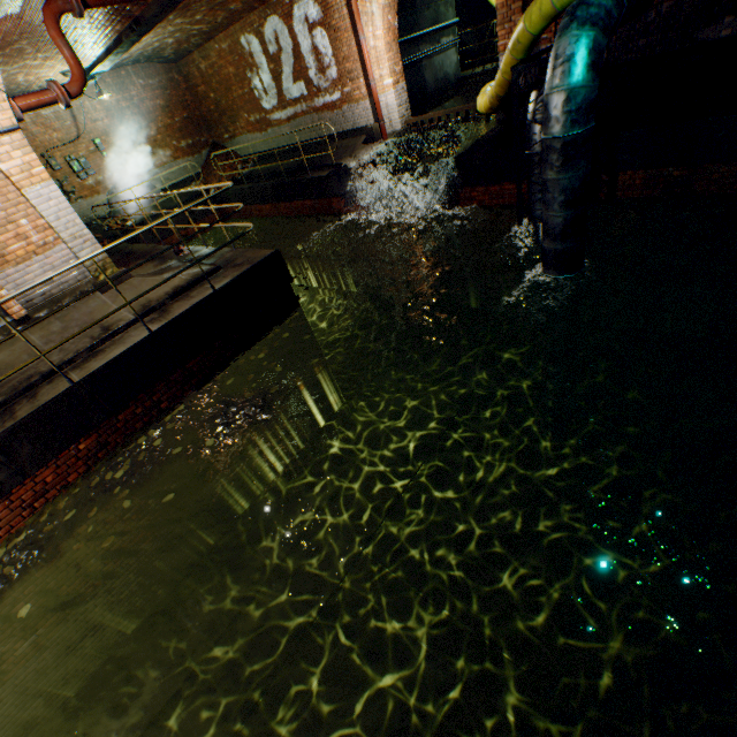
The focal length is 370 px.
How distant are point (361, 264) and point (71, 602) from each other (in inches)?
446

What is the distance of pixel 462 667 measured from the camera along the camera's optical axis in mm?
5766

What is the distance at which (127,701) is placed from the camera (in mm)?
6266

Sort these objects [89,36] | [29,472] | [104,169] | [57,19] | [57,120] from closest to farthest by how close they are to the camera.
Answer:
[29,472] → [57,19] → [89,36] → [57,120] → [104,169]

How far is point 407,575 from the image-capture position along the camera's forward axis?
6.98m

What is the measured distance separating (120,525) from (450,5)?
18.0 m

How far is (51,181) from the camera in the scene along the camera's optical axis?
6059 mm

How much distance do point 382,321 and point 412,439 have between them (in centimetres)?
526

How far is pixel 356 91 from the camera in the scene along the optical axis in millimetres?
11492

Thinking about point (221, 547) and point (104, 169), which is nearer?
point (221, 547)

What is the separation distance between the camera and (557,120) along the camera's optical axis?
4.57m

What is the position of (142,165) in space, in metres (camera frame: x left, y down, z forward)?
(9.46, -8.49, 15.40)

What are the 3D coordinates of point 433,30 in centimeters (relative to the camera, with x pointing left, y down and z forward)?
(-217, -1129, 1231)

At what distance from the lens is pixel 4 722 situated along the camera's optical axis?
5.52 meters

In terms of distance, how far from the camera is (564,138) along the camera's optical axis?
466 centimetres

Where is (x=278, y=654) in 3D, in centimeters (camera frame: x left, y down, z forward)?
(160, 505, 650)

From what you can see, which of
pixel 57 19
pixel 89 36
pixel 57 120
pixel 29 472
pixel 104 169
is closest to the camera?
pixel 29 472

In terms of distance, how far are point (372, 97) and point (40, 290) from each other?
1031cm

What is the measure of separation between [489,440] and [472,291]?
4508mm

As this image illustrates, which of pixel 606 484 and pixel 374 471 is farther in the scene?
pixel 374 471

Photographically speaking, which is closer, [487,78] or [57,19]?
[57,19]

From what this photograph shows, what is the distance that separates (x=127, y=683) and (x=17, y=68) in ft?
48.6

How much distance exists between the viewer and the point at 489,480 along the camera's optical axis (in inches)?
319
